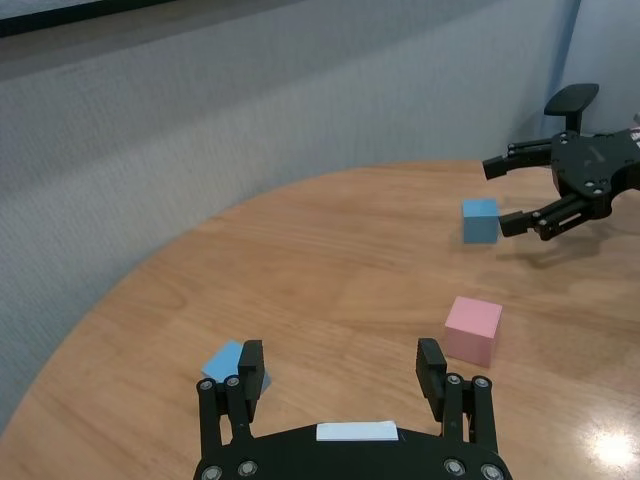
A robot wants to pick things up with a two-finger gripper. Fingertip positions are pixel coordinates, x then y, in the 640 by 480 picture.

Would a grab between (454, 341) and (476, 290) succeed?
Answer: No

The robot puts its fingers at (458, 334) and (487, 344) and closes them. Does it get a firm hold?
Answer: No

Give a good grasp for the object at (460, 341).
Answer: [[434, 329], [514, 350]]

